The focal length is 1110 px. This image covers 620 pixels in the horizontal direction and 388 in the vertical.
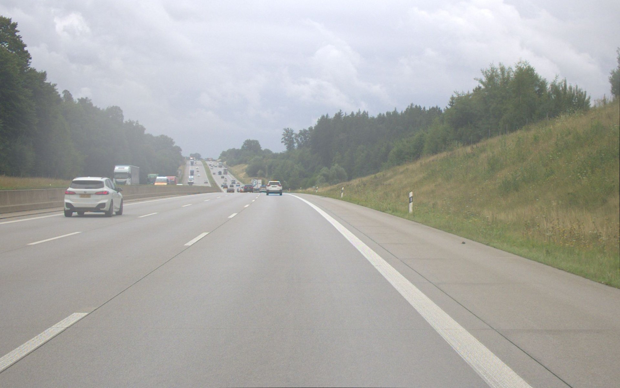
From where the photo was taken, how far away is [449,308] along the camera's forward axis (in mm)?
13076

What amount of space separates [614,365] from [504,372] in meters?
1.07

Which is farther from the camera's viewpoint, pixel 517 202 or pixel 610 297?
pixel 517 202

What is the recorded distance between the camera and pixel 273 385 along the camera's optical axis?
8160mm

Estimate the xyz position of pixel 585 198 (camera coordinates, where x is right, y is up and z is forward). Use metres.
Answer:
(9.64, -0.29, 38.39)

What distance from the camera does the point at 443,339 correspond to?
1051cm

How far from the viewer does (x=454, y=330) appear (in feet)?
36.3

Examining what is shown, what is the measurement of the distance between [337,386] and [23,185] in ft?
138

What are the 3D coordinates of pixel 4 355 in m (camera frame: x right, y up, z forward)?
(-2.57, -1.39, 9.38)

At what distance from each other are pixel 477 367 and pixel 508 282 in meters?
7.43

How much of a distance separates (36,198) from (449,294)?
3714 cm

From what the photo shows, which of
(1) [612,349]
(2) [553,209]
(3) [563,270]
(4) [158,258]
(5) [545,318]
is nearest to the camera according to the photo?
(1) [612,349]

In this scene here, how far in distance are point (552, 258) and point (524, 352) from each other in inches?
420

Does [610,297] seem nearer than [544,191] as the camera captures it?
Yes

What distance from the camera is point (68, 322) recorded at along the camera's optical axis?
11.4m

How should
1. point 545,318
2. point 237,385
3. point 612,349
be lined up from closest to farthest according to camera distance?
point 237,385 < point 612,349 < point 545,318

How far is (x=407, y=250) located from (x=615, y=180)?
745 inches

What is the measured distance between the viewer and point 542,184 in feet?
165

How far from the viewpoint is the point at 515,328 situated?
11373 mm

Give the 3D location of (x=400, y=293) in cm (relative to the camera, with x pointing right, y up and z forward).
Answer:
(123, -136, 1467)

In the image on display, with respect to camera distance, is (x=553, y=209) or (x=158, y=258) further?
(x=553, y=209)

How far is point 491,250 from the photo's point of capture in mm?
23653

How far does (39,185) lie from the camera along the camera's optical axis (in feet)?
166
